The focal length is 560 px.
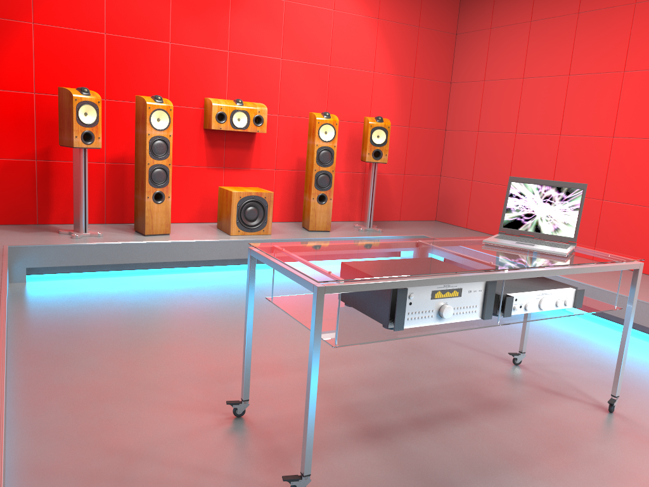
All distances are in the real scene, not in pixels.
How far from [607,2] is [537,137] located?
46.5 inches

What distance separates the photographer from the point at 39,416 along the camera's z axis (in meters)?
2.09

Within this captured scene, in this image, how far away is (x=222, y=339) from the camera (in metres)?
2.98

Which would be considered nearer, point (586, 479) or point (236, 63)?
point (586, 479)

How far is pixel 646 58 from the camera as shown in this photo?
4.19 metres

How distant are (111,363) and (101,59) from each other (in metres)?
2.79

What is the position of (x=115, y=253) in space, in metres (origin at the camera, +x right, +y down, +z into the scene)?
(-1.48, 0.07, 3.96)

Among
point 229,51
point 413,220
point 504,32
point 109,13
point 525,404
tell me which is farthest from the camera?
point 413,220

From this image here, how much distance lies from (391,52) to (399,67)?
18cm

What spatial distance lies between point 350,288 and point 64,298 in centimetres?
247

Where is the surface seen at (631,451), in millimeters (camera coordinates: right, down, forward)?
(1175, 796, 2150)

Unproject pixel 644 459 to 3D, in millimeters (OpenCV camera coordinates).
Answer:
(1199, 808, 2104)

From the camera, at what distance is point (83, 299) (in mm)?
3466

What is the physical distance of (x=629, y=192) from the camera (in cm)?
433

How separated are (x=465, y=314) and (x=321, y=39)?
3942 millimetres

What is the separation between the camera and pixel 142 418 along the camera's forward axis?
2.13 metres

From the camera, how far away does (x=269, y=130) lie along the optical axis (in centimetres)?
517

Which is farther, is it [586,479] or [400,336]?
[586,479]

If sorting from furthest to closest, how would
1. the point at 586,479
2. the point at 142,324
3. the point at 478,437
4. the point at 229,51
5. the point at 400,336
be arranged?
the point at 229,51 > the point at 142,324 > the point at 478,437 > the point at 586,479 > the point at 400,336

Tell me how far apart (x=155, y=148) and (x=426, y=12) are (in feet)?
10.5

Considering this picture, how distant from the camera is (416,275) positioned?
5.82 ft

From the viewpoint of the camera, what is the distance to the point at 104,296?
140 inches
